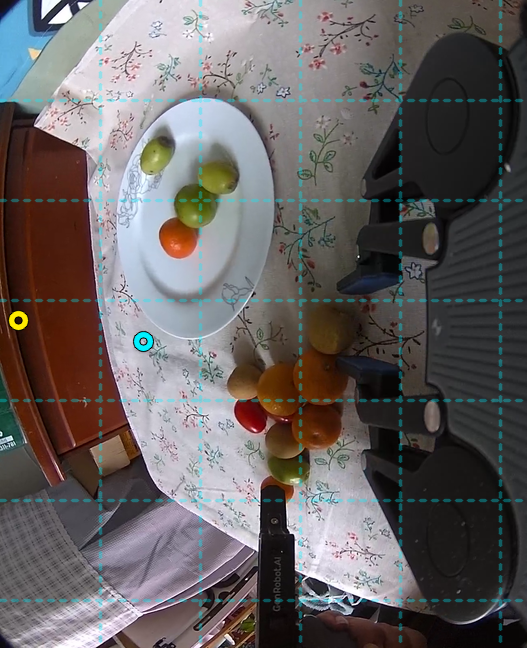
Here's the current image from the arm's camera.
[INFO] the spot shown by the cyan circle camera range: 32.7 cm
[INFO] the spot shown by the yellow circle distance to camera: 25.6 cm
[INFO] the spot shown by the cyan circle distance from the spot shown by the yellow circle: 16.3 cm
